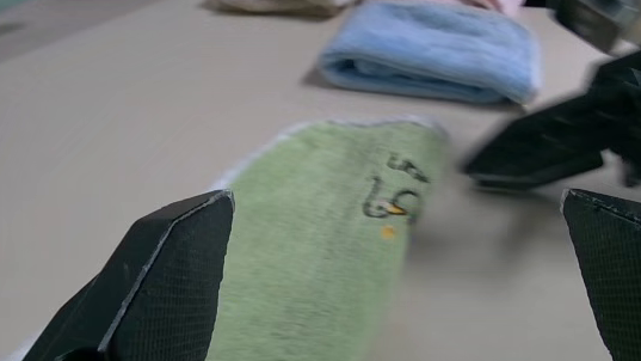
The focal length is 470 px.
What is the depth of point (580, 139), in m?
0.225
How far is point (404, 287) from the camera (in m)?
0.211
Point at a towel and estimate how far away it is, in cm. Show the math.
Location: (411, 49)
Edges: (333, 39), (538, 62)
Size in the image = sqrt((538 - 333)^2 + (62 - 39)^2) = 206 px
Real size ≈ 16.4 cm
Distance = focal length * real size / size in the image = 470 * 16.4 / 206 = 37.4 cm
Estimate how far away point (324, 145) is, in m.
0.307
